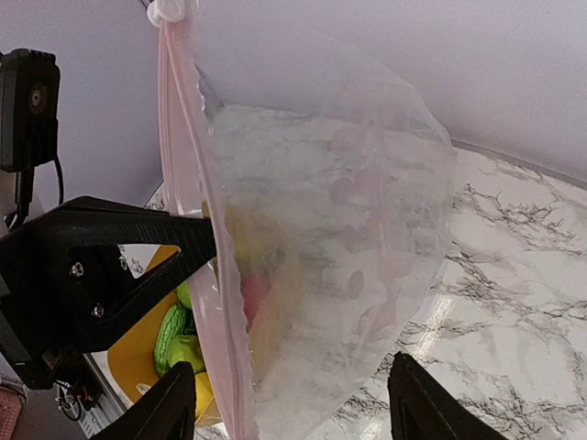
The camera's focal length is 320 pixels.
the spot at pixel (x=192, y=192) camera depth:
5.3 inches
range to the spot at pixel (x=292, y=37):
21.0 inches
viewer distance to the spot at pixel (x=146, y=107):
28.6 inches
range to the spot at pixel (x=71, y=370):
20.0 inches
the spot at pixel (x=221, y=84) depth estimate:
31.7 inches
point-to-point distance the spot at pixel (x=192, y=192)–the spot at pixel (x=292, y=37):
20.5 inches
